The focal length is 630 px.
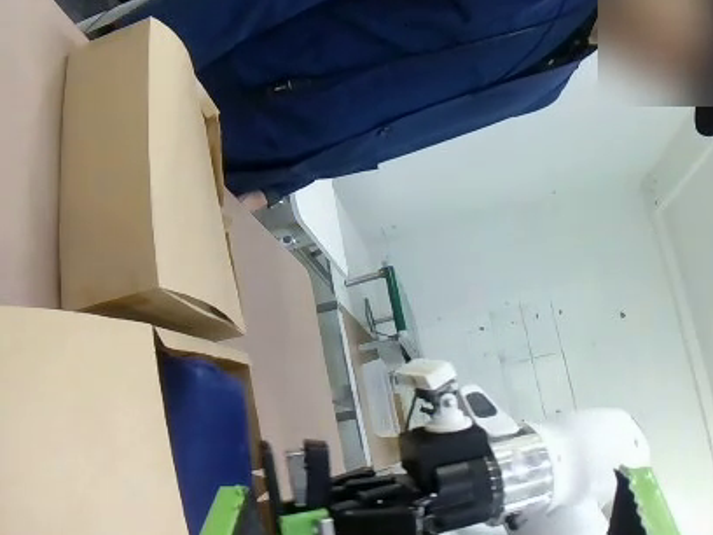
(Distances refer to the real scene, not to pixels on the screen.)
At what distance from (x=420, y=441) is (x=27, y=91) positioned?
0.423 meters

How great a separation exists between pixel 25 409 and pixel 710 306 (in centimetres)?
335.0

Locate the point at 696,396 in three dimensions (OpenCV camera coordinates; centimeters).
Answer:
(192.0, 71.3, 318.6)

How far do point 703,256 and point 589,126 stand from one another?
91.7 centimetres

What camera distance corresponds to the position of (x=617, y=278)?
11.556 ft

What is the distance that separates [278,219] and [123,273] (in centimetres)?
110.9

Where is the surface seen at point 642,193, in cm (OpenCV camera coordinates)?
(175.7, -48.6, 364.7)

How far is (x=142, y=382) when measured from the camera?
0.369 metres

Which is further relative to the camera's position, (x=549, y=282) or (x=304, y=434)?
(x=549, y=282)

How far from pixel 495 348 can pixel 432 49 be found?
293.7 centimetres

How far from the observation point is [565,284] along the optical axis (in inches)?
140.86

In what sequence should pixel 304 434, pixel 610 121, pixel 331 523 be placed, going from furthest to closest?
1. pixel 610 121
2. pixel 304 434
3. pixel 331 523

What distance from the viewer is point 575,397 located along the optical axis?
132.39 inches

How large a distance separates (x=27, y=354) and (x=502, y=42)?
715mm

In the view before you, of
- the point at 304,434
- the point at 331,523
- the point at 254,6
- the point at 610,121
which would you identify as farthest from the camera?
the point at 610,121

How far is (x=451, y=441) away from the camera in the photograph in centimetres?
50.4

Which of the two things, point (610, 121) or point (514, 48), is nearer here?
point (514, 48)

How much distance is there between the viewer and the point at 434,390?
51.3 cm

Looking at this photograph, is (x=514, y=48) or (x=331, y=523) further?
(x=514, y=48)

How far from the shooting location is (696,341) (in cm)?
317.9

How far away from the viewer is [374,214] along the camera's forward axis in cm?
376.8

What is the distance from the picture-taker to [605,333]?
343.9 centimetres

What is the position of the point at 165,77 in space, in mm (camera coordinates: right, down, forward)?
(-157, -154, 486)
